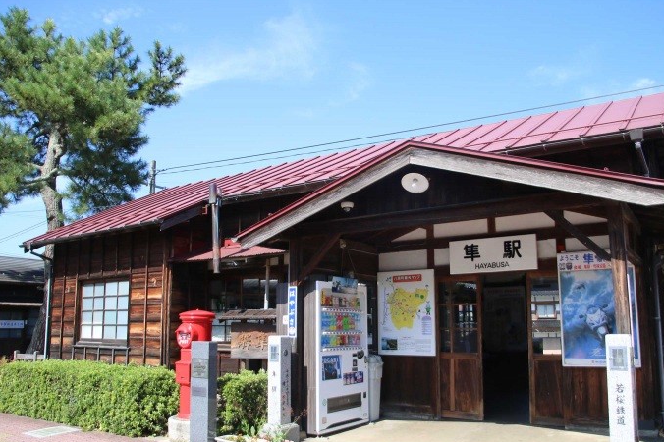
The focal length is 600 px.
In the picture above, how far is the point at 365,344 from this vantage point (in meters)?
9.62

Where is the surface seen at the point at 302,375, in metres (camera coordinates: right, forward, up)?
(-0.43, 8.70, -2.23)

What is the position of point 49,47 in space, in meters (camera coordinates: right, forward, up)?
(-9.85, 21.37, 6.05)

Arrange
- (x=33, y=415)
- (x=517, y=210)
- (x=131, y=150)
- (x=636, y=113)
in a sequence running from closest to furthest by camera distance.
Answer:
1. (x=517, y=210)
2. (x=636, y=113)
3. (x=33, y=415)
4. (x=131, y=150)

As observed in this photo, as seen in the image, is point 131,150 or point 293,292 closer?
point 293,292

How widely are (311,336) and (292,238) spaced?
1.47m

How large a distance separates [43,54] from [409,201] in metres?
17.9

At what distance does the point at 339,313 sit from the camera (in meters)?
9.09

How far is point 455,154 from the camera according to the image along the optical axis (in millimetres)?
7065

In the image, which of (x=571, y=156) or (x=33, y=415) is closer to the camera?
(x=571, y=156)

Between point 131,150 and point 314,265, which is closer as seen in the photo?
point 314,265

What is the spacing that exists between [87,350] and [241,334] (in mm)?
5083

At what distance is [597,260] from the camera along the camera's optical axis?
27.6 feet

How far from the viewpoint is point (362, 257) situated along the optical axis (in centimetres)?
1017

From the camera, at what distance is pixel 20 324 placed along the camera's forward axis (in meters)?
22.1

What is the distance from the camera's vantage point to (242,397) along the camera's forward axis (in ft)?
28.0

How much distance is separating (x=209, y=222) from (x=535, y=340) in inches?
275

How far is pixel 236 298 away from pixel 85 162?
10651 millimetres

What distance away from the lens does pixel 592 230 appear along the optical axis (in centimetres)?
842

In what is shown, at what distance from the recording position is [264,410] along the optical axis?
8.74 meters

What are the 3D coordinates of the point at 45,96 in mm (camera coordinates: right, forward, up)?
(-8336, 17830, 3616)

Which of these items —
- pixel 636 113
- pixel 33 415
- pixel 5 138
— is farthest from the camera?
pixel 5 138

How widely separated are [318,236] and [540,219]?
3.31m
